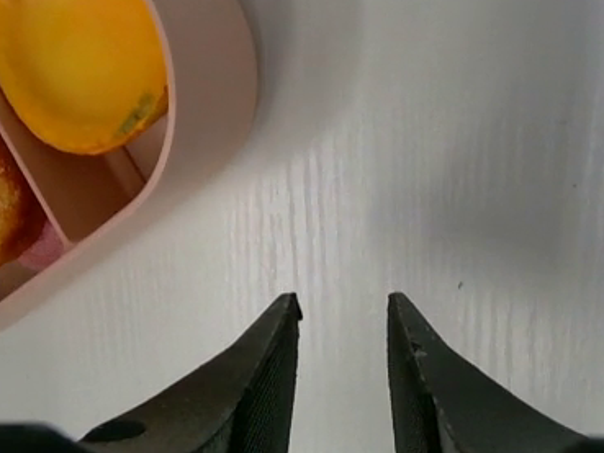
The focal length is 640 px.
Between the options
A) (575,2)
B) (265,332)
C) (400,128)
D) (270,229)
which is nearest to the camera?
(265,332)

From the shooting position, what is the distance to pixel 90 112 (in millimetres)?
165

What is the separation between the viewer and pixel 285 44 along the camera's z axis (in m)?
0.173

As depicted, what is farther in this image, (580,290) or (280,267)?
(280,267)

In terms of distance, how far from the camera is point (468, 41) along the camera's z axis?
0.492 ft

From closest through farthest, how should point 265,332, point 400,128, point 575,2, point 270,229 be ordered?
point 265,332, point 575,2, point 400,128, point 270,229

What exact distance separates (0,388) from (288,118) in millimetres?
187

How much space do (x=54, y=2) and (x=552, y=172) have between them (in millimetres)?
126

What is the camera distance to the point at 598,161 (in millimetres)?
144

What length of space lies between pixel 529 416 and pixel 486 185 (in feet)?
0.285

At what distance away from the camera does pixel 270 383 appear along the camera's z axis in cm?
9.9

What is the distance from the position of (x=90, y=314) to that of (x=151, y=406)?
164 mm

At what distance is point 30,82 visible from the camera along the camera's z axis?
0.168 m

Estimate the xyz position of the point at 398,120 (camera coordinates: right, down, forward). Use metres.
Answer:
(0.025, -0.027, 0.164)

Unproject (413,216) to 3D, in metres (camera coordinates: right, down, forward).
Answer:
(0.030, -0.003, 0.170)

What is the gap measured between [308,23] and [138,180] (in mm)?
73

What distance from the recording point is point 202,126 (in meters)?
0.152

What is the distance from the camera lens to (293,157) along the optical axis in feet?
0.597

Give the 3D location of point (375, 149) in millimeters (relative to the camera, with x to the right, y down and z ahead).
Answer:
(20, -20, 169)

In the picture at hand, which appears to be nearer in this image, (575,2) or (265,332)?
(265,332)

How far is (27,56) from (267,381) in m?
0.115

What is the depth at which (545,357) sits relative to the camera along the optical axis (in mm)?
163
